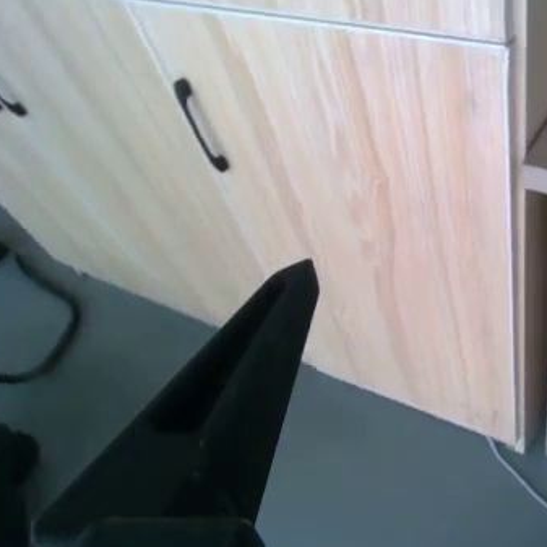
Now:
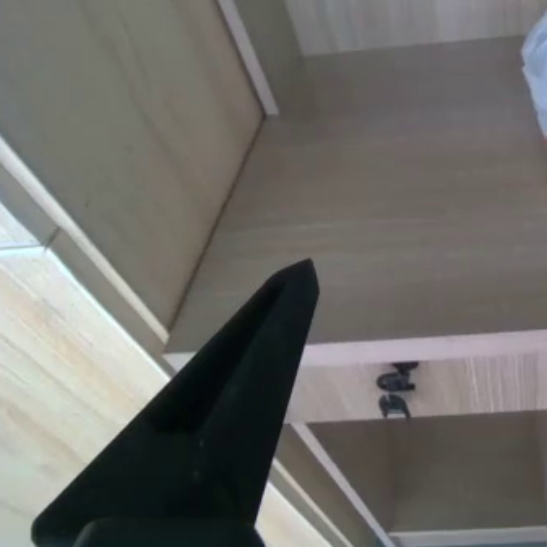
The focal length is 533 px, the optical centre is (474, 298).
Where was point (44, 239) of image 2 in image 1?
[508, 40]
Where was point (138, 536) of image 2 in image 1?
on the gripper
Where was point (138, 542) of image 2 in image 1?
on the gripper
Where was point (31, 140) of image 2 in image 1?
out of view
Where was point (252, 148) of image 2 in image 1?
out of view
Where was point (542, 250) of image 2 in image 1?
out of view
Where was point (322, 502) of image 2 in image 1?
[528, 366]
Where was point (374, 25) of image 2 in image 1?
out of view
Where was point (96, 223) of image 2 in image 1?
[531, 43]
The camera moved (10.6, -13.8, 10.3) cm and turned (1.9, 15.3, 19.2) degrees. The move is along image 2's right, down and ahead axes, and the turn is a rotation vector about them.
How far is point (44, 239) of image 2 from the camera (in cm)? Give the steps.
In image 1: (508, 40)
Lens distortion: too large to triangulate
Depth by eye ≈ 31.6 cm
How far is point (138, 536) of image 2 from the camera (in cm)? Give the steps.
In image 1: it moves with the camera, so can't triangulate
Depth by eye ≈ 6.5 cm
